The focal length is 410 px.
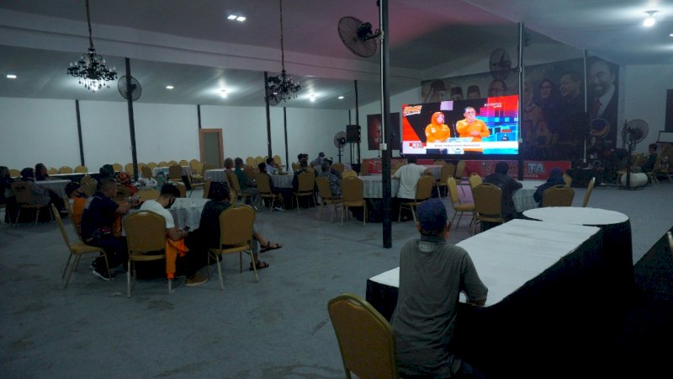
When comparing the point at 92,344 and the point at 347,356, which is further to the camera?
the point at 92,344

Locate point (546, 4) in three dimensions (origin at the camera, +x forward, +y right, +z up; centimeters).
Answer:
(720, 365, 321)

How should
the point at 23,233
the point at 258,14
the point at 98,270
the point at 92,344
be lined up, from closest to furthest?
the point at 92,344 < the point at 98,270 < the point at 23,233 < the point at 258,14

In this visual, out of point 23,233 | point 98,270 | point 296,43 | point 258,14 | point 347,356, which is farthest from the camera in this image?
point 296,43

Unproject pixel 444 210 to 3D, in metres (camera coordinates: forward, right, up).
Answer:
(1.81, 0.47, -0.09)

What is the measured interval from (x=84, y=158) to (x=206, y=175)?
4278mm

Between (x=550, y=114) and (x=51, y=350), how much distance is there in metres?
13.6

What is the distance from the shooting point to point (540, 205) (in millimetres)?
5359

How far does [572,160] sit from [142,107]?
13975mm

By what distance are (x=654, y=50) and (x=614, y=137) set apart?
114 inches

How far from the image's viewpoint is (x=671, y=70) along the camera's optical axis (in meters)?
13.1

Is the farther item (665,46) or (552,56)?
(552,56)

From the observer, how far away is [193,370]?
2654 millimetres

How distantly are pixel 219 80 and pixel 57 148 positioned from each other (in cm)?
552

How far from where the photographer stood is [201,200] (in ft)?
17.6

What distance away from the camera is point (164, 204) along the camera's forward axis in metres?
4.32

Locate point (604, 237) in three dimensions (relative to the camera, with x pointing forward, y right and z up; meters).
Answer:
(3.22, 2.08, -0.38)

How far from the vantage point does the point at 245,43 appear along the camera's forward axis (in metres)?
11.1

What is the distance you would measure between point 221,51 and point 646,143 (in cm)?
1363

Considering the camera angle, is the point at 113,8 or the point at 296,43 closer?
the point at 113,8

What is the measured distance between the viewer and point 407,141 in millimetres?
12594

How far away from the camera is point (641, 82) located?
13.5m

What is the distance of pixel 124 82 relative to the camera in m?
8.62
